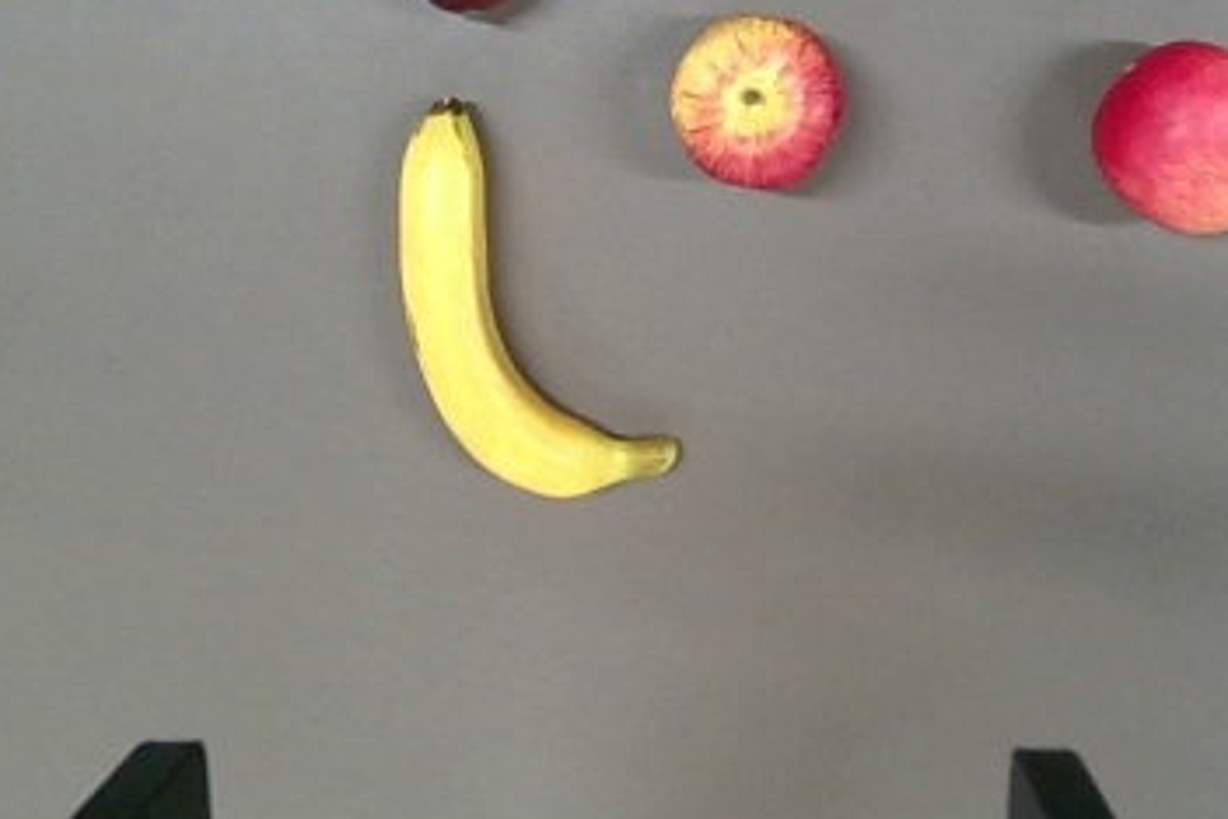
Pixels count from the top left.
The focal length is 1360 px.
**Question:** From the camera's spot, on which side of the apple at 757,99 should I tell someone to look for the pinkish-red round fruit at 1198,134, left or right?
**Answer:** right

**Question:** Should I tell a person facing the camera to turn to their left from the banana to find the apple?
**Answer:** yes

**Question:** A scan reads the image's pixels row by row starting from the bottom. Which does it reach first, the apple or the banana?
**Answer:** the banana

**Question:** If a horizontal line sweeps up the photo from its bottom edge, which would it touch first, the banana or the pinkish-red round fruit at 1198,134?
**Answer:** the banana

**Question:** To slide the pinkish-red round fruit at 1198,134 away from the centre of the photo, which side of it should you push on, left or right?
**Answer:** left

